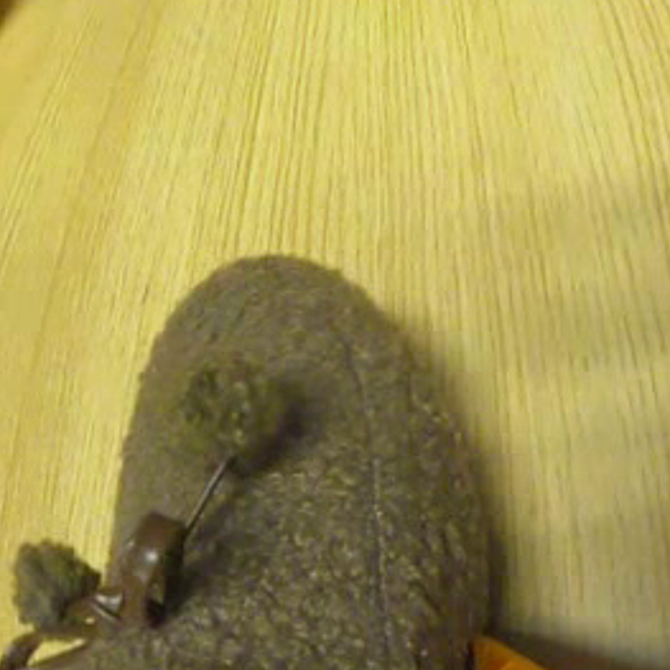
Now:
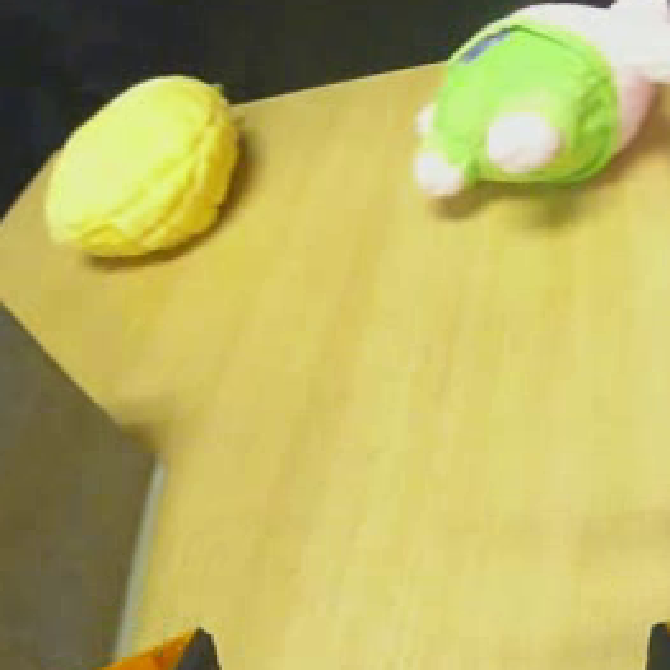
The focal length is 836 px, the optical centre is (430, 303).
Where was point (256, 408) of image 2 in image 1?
[5, 259]
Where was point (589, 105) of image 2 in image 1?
out of view
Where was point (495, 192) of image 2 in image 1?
out of view
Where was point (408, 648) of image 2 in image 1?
hidden
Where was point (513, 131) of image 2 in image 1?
out of view
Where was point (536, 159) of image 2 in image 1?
out of view
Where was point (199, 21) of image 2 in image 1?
out of view
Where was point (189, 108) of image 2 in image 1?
out of view
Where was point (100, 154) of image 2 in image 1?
out of view
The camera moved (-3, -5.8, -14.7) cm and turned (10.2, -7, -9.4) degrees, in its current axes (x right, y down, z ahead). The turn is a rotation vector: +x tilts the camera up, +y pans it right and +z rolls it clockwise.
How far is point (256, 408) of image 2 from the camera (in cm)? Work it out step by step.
Same point in image 1: (5, 259)
Lens distortion: too large to triangulate
Estimated depth ≈ 46.8 cm
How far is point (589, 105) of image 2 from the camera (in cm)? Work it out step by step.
Same point in image 1: out of view, so can't triangulate
Estimated depth ≈ 44.8 cm
